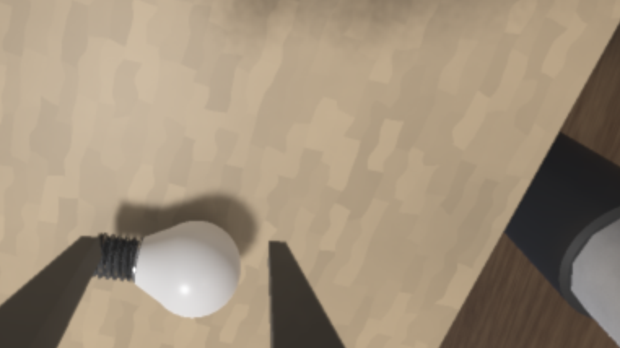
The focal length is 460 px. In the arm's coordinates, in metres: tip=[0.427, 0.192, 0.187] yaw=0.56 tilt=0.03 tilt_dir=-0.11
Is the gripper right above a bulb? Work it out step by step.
Bulb: at (176, 265)
Spot straight below the gripper: (214, 105)
Error right in the picture ≈ -0.018 m
Error up in the picture ≈ -0.074 m
Picture right, in the arm's axes = (cos(yaw), sin(yaw)) = (cos(0.56), sin(0.56)) = (0.847, 0.531)
Picture up, in the arm's axes = (-sin(yaw), cos(yaw)) = (-0.531, 0.847)
Move = error right * picture right + error up * picture up = -0.018 * (0.847, 0.531) + (-0.074) * (-0.531, 0.847) = (0.024, -0.072) m
Target = tip + move = (0.427, 0.192) + (0.024, -0.072) = (0.451, 0.120) m
Length of the move = sqrt(0.024^2 + (-0.072)^2) = 0.076 m
Lined up (within 0.02 m)? 0.076 >= 0.02, so no
